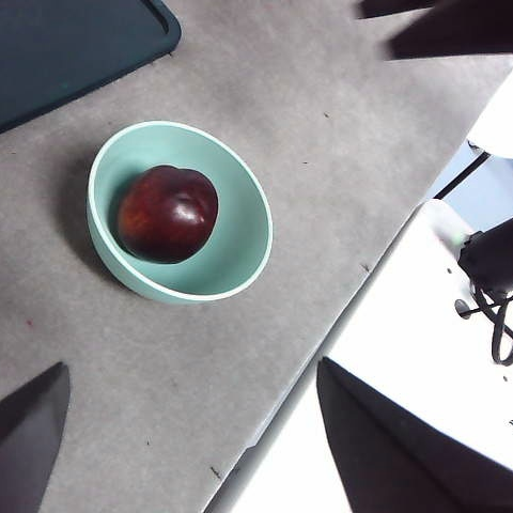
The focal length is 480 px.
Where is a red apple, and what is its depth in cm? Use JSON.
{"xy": [169, 207], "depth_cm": 28.6}
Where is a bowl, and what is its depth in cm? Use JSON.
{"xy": [231, 261], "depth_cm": 32.2}
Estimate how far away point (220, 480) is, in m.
0.291
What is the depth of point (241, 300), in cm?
34.9
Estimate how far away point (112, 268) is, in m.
0.287
